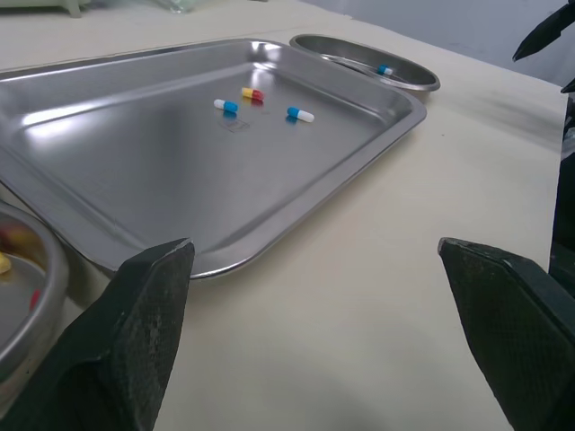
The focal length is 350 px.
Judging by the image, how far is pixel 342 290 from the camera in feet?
0.545

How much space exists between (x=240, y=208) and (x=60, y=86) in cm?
15.9

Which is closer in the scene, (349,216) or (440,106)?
(349,216)

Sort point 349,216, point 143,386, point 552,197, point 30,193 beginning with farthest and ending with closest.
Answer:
point 552,197 > point 349,216 > point 30,193 > point 143,386

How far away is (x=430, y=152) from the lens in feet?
0.973

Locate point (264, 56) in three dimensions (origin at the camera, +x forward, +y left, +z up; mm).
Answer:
(385, 26, 173)

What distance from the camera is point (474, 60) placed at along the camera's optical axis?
0.615 metres

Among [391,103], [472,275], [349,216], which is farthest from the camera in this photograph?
[391,103]

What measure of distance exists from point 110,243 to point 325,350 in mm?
94

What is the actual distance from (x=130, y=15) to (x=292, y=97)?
28.2 centimetres

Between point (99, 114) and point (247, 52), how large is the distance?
18.5 cm

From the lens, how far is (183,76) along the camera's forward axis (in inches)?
12.50

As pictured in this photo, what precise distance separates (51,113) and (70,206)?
12.7 centimetres

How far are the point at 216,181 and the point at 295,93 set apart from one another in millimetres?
173

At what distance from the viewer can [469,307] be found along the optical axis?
8.6 centimetres

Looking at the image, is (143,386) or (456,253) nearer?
(143,386)

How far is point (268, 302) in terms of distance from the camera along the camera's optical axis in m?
0.153

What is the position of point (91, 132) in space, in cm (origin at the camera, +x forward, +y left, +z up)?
(23.1, 12.9, 5.4)

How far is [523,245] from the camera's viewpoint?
0.220 meters

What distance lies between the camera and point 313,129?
29.2cm

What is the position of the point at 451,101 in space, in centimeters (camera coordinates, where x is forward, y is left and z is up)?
(41.5, -19.2, 13.4)

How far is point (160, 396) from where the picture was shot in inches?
2.84

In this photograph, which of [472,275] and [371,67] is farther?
[371,67]
